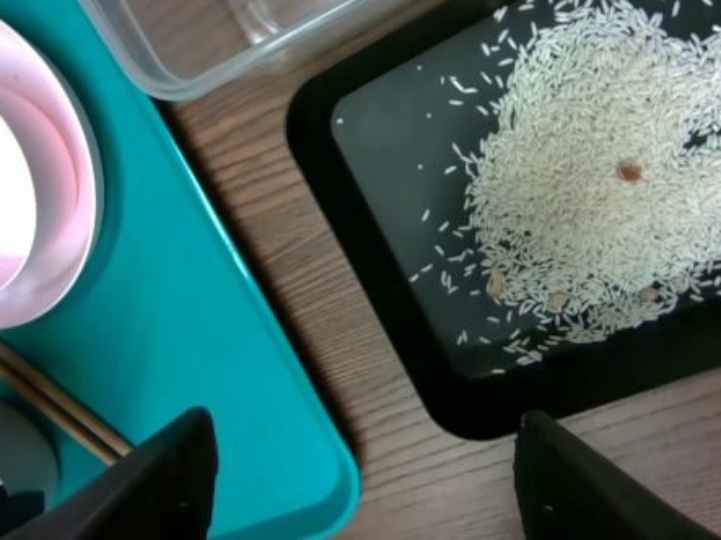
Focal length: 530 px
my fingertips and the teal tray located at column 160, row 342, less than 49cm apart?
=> yes
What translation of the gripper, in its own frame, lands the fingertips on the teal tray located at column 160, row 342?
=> left: 12.5cm / down: 11.6cm / forward: 19.4cm
